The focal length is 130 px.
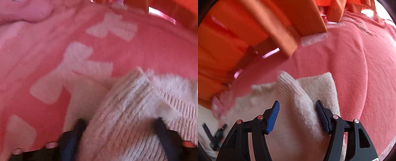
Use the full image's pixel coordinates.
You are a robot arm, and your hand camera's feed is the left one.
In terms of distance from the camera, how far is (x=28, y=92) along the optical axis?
0.140 metres

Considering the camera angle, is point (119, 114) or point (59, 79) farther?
point (59, 79)

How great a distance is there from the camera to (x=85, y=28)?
0.221m

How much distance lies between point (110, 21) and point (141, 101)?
0.193 m

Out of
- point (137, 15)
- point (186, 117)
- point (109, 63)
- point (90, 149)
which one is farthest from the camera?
point (137, 15)

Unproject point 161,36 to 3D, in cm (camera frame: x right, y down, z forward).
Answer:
(13.1, -9.8, 23.7)

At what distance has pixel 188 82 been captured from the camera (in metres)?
0.165

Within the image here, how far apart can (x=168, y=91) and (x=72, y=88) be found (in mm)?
125

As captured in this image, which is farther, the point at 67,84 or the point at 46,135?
the point at 67,84

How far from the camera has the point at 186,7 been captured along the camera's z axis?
23.5cm

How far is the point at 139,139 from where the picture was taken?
100 millimetres

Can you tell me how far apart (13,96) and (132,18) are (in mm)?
273

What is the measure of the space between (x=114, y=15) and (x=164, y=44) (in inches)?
5.05

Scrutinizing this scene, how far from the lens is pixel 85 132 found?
0.099 m

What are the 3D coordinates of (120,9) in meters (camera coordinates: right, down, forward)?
(0.048, -0.178, 0.279)

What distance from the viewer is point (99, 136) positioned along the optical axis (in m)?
0.095

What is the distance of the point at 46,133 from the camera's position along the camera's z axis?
11.7 cm
